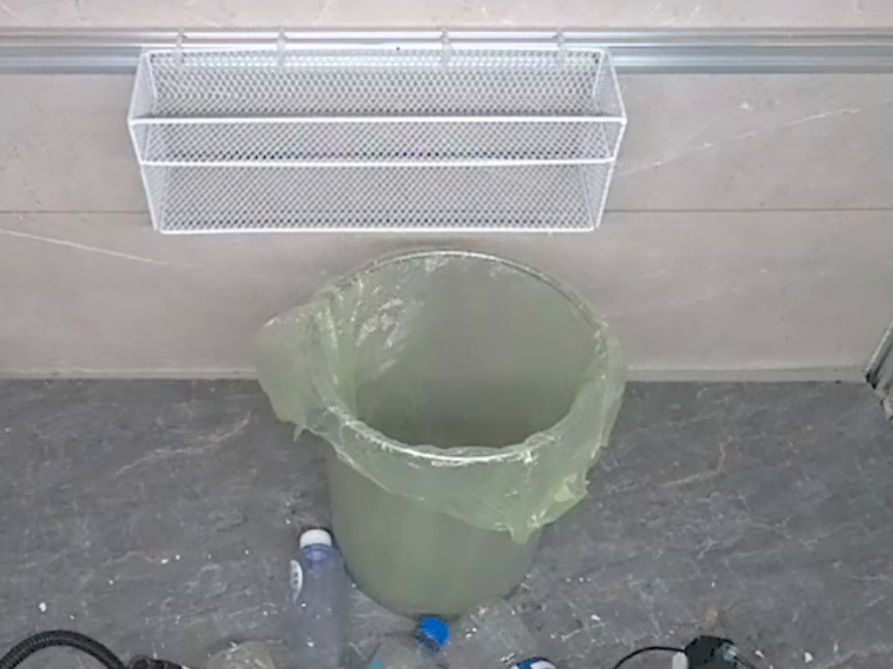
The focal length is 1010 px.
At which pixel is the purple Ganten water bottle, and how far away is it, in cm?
(320, 589), 102.8 cm
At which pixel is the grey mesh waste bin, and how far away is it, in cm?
(423, 556), 97.1 cm
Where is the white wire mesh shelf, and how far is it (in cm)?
(268, 154), 95.2 cm
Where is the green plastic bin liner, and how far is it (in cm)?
(452, 372), 98.1 cm
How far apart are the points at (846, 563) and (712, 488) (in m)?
0.156
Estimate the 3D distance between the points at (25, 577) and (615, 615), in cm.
61.2
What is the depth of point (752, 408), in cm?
120.6
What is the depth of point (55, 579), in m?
1.049
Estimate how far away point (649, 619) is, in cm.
102.0
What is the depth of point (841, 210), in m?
1.090
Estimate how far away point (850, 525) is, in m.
1.099
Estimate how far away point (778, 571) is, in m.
1.059
